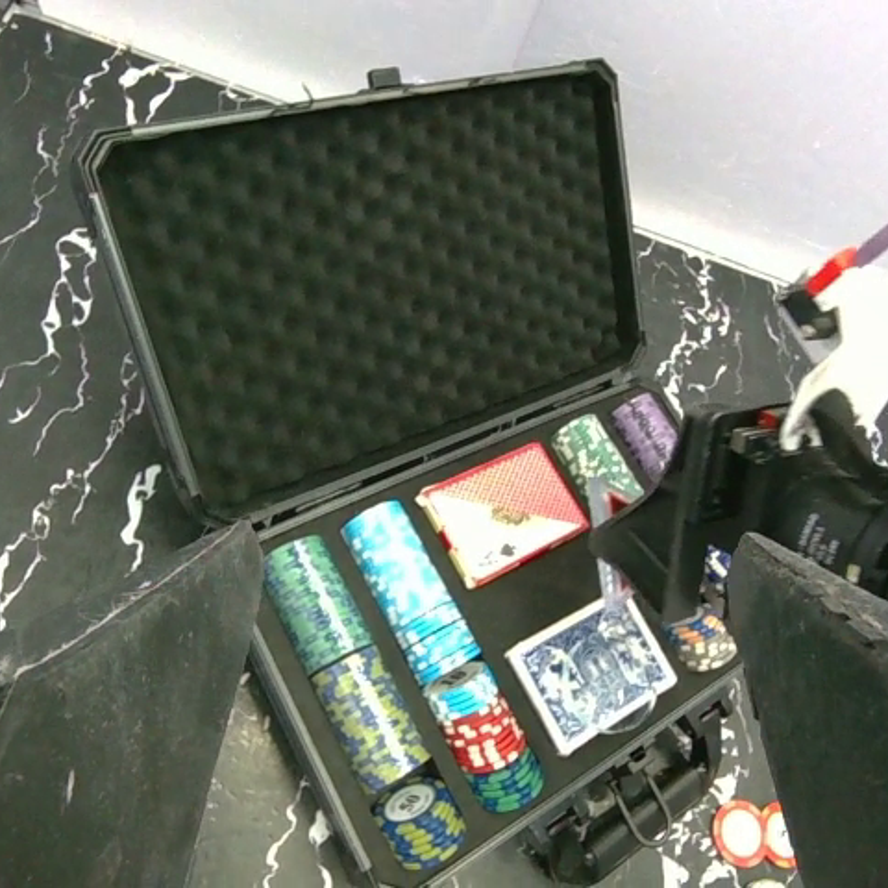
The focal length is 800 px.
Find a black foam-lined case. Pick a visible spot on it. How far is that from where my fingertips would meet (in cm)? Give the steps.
Where the fingertips would meet: at (488, 547), depth ≈ 14.9 cm
Black foam-lined case: at (367, 245), depth ≈ 47.1 cm
Ahead = object depth - fingertip depth = 47.1 - 14.9 = 32.2 cm
Right of the fingertips ≈ -7.7 cm
Down from the fingertips ≈ -13.9 cm
Straight-line distance = sqrt(ahead^2 + right^2 + down^2) = sqrt(32.2^2 + (-7.7)^2 + (-13.9)^2) = 35.9 cm
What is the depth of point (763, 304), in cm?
74.2
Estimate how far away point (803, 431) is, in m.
0.33
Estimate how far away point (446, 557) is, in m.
0.47
